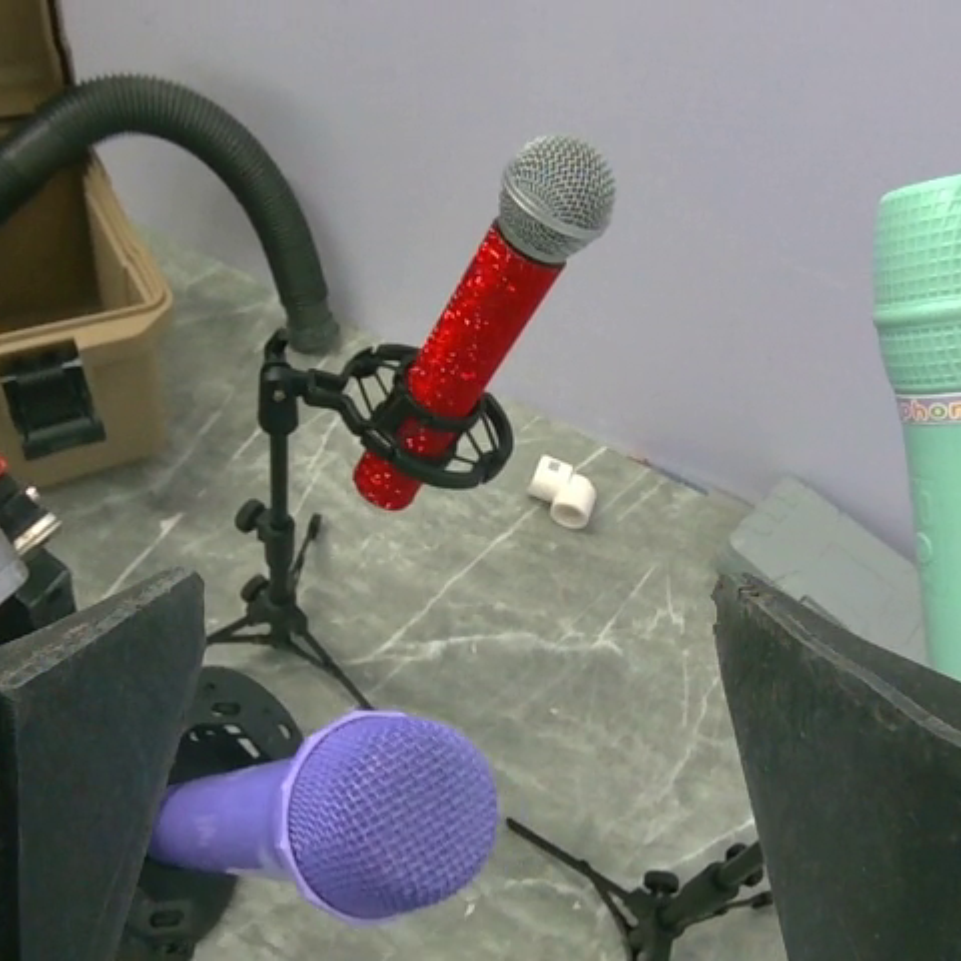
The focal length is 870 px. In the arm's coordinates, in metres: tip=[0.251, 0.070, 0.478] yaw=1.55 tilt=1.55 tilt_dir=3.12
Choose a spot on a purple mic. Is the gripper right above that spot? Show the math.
Purple mic: at (363, 819)
Going straight down, the gripper lands at: (411, 746)
Error right in the picture ≈ -0.010 m
Error up in the picture ≈ -0.016 m
Picture right, in the arm's axes = (cos(yaw), sin(yaw)) = (cos(1.55), sin(1.55)) = (0.021, 1.000)
Picture up, in the arm's axes = (-sin(yaw), cos(yaw)) = (-1.000, 0.021)
Move = error right × picture right + error up × picture up = -0.010 × (0.021, 1.000) + (-0.016) × (-1.000, 0.021) = (0.016, -0.010) m
Goal = tip + move = (0.251, 0.070) + (0.016, -0.010) = (0.267, 0.060) m
Length of the move = √(0.016² + (-0.010)²) = 0.019 m
Lined up (within 0.02 m)? 0.019 < 0.02, so yes
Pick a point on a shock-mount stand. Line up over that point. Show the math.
Shock-mount stand: at (669, 905)
Going straight down, the gripper lands at: (411, 746)
Error right in the picture ≈ 0.175 m
Error up in the picture ≈ 0.040 m (measured in the arm's xy plane; from this camera angle, the point appears below the landing spot)
Picture right, in the arm's axes = (cos(yaw), sin(yaw)) = (cos(1.55), sin(1.55)) = (0.021, 1.000)
Picture up, in the arm's axes = (-sin(yaw), cos(yaw)) = (-1.000, 0.021)
Move = error right × picture right + error up × picture up = 0.175 × (0.021, 1.000) + 0.040 × (-1.000, 0.021) = (-0.036, 0.176) m
Goal = tip + move = (0.251, 0.070) + (-0.036, 0.176) = (0.215, 0.246) m
Length of the move = √((-0.036)² + 0.176²) = 0.180 m
Lined up before the move (within 0.02 m)? 0.180 ≥ 0.02, so no
